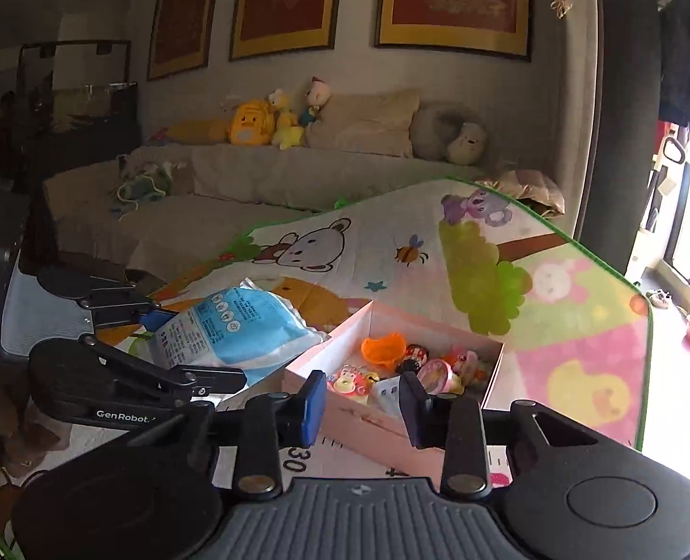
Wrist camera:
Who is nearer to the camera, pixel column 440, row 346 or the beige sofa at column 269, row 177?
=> pixel column 440, row 346
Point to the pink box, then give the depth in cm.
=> column 356, row 424, 32.3 cm
